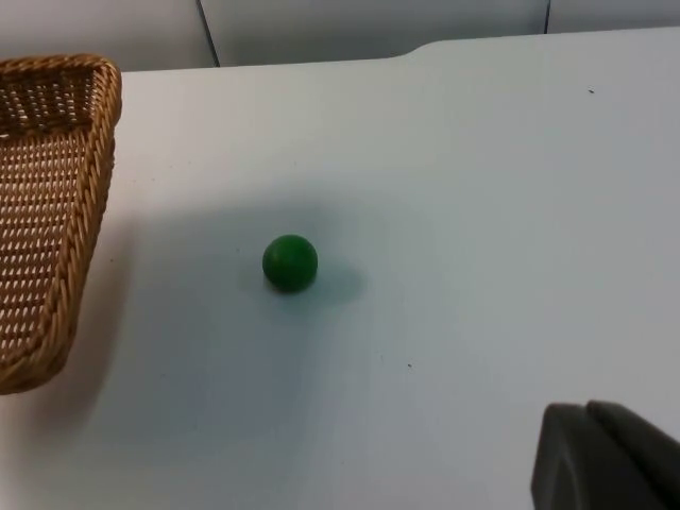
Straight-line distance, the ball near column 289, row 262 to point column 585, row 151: 0.297 m.
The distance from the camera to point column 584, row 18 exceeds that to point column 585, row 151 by 0.173 m.
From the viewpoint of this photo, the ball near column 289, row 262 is 0.500 m away.
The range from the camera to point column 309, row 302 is 0.517 m.
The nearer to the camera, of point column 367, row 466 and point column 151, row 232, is point column 367, row 466.
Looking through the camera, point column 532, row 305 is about 0.489 m away.
